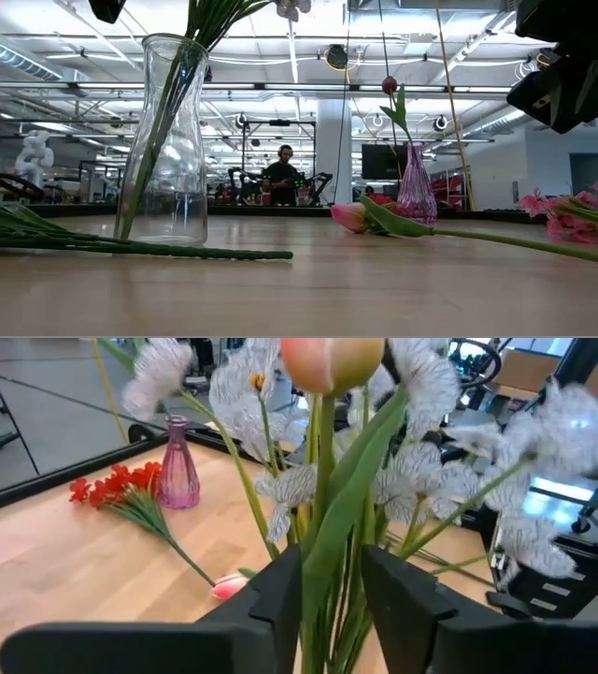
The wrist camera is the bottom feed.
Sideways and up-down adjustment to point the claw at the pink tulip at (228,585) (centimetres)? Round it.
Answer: 10 centimetres left and 15 centimetres down to line up with the pink tulip at (228,585).
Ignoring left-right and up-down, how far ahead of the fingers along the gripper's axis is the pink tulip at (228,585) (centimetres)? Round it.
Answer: About 21 centimetres, forward only.
